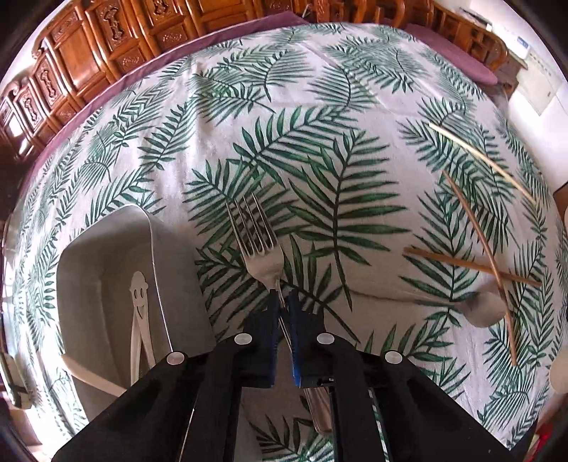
1. 20 cm — is the fork at [261, 245] closer than that to the camera? Reply YES or NO.
YES
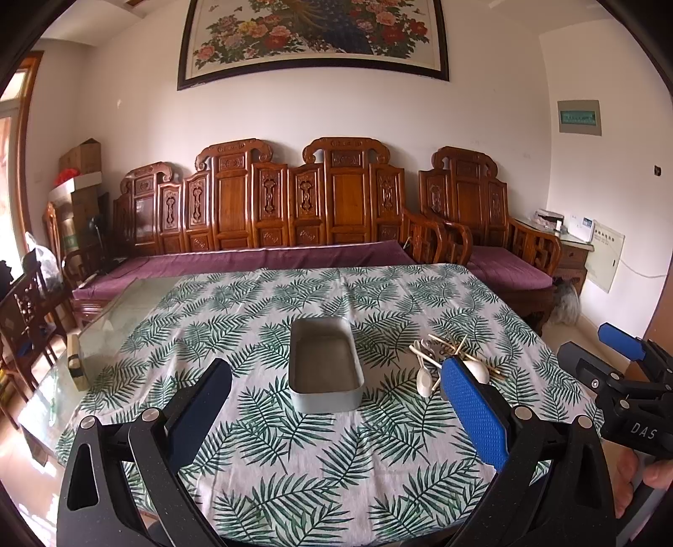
2. 120 cm — is the empty grey rectangular tray at [325, 364] closer than that to the camera? Reply YES or NO.
YES
